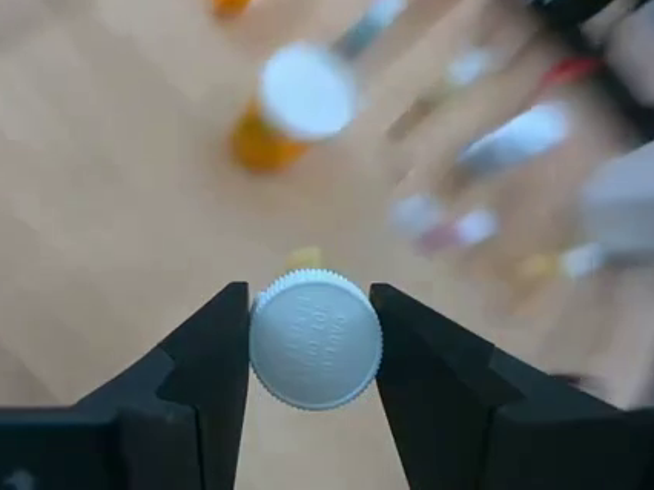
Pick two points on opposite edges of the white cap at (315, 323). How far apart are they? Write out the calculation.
Physical span ≈ 2.7 cm
Edge pixels: (315, 269), (315, 410)
Span in pixels = 410 - 269 = 141 px
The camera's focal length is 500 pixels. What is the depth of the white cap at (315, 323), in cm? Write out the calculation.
Depth = focal length × physical span / span in pixels = 500 × 2.7 / 141 = 9.6 cm
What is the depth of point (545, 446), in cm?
4.9
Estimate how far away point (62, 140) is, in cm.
24.8
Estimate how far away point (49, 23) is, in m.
0.26
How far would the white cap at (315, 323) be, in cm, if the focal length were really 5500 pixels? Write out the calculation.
Depth = focal length × physical span / span in pixels = 5500 × 2.7 / 141 = 105.3 cm
